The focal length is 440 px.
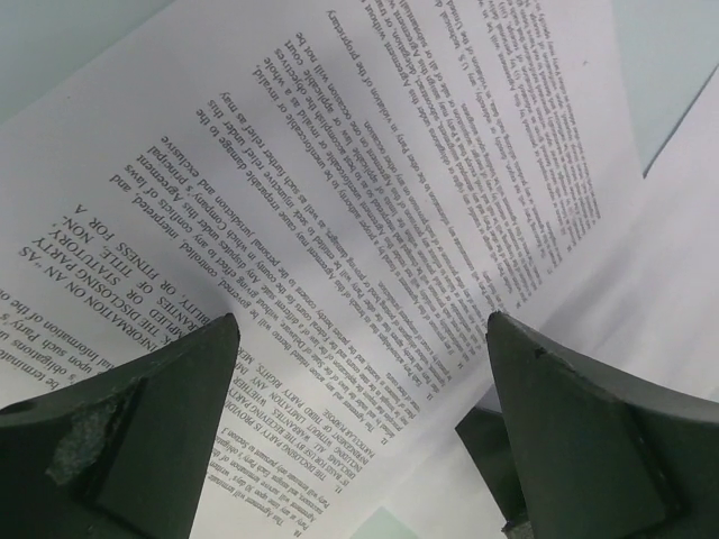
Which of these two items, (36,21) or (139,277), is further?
(139,277)

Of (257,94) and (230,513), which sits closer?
(257,94)

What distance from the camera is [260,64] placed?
13.1 centimetres

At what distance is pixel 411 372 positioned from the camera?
195mm

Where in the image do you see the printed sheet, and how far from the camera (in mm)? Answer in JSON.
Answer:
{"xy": [371, 191], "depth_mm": 161}

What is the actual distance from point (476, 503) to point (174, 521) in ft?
0.646

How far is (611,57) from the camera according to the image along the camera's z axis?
0.207 m

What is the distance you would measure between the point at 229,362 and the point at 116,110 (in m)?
0.081

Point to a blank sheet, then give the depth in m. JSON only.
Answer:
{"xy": [680, 271], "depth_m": 0.295}

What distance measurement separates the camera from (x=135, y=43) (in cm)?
11.4

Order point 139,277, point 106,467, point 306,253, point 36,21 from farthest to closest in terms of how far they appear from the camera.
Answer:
point 306,253 > point 139,277 > point 36,21 > point 106,467

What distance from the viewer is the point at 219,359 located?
133 millimetres

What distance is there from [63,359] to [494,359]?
0.429 ft

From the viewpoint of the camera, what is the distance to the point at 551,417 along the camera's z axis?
99 mm

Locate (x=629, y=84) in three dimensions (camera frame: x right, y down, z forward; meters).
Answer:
(0.134, -0.095, 0.219)

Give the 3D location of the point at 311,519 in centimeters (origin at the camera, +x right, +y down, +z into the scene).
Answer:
(-2.2, 10.7, 18.9)

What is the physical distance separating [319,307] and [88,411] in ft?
0.314

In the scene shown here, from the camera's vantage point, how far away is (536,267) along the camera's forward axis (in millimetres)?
219

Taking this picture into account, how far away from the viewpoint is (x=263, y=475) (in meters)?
0.171
